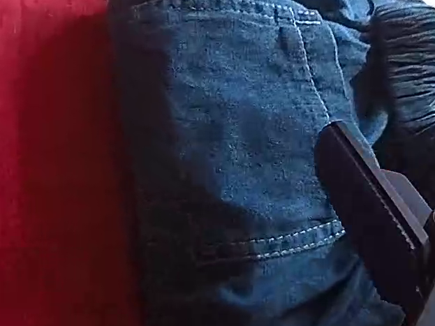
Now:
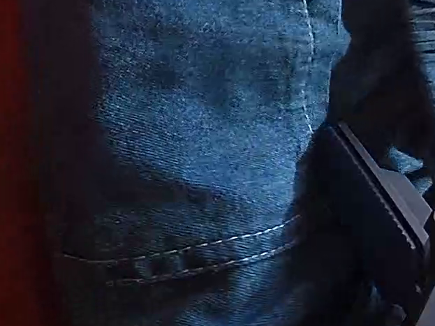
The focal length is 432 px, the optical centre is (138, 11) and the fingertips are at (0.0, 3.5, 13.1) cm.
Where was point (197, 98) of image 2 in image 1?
[239, 145]
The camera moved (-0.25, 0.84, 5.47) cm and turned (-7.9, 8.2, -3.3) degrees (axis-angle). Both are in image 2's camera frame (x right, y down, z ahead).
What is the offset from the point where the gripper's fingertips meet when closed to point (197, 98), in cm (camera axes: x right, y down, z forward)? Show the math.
In image 1: (239, 145)
Lens distortion: too large to triangulate
Estimated depth ≈ 8.4 cm
Right of the camera = (x - centre x) * depth / focal length = (197 - 138) * 8.4 / 432 = 1.1 cm
Down from the camera = (y - centre y) * depth / focal length = (98 - 11) * 8.4 / 432 = 1.7 cm
From the fingertips = (right, down, depth) - fingertips = (1.1, 1.7, 8.4) - (0.0, 3.5, 13.1) = (1.1, -1.8, -4.7) cm
If I closed now, would that point be between the fingertips? no
